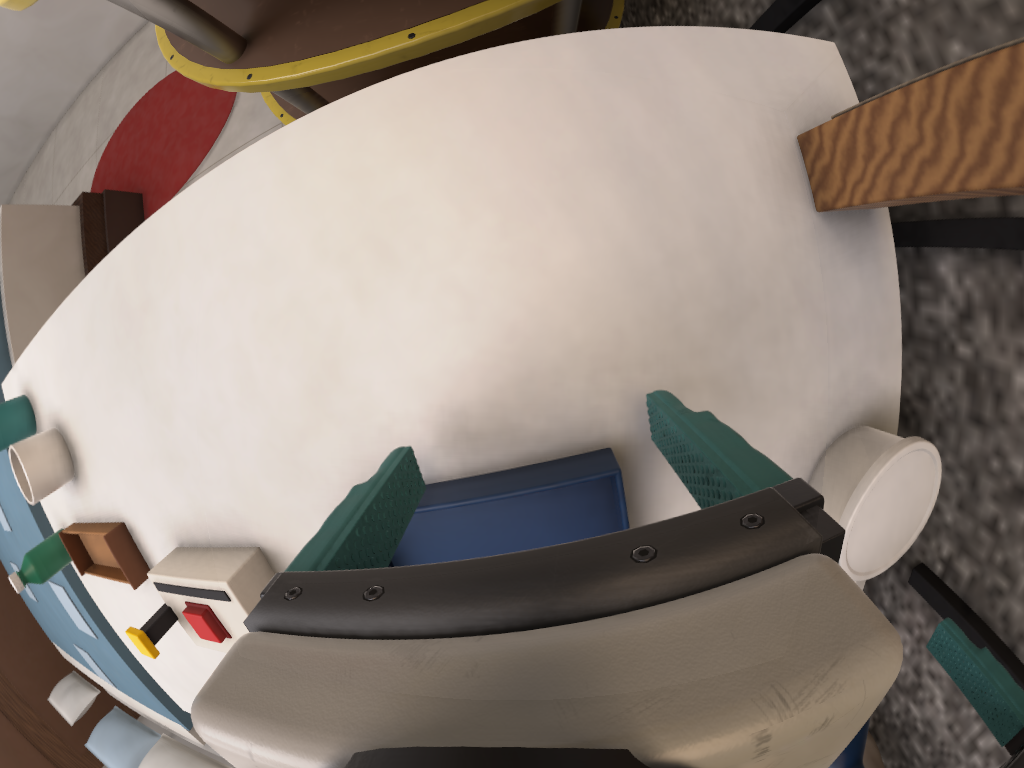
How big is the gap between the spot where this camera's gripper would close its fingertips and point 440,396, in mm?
65

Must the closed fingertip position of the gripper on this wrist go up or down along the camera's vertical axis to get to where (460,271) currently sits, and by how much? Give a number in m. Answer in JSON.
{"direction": "up", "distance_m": 0.087}

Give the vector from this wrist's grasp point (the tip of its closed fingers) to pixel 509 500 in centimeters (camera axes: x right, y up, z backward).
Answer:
(-1.1, -4.1, -4.7)

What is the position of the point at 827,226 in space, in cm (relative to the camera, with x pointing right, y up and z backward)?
(19.6, 9.8, -18.2)

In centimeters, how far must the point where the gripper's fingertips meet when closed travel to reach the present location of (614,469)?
4.7

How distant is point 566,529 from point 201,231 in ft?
1.023

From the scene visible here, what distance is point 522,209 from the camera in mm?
194

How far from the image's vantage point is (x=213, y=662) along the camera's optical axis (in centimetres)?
32.9

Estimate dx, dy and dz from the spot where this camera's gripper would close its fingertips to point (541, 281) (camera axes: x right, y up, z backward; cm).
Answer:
(0.6, 8.1, -2.0)

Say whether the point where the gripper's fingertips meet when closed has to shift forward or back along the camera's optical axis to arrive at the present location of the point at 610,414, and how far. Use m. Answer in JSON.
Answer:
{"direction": "forward", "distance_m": 0.035}

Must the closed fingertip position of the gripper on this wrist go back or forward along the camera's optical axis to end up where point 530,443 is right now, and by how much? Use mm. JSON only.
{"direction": "forward", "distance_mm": 42}

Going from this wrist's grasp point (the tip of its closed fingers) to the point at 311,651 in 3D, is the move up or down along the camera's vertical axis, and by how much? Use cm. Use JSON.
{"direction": "down", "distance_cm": 1.7}

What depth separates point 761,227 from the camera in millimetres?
187

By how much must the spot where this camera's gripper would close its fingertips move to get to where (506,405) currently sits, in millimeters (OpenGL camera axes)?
(-12, 16, -37)

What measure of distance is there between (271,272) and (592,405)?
0.676 feet

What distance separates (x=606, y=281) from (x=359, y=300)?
13.4 cm

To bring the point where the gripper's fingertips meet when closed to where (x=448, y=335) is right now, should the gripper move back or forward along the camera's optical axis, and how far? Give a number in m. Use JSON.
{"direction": "forward", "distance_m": 0.029}

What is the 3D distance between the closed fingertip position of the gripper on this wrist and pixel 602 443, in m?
0.058

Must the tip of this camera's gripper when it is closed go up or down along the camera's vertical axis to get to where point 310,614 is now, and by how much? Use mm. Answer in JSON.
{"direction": "down", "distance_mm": 16}

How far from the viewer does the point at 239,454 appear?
0.240 meters
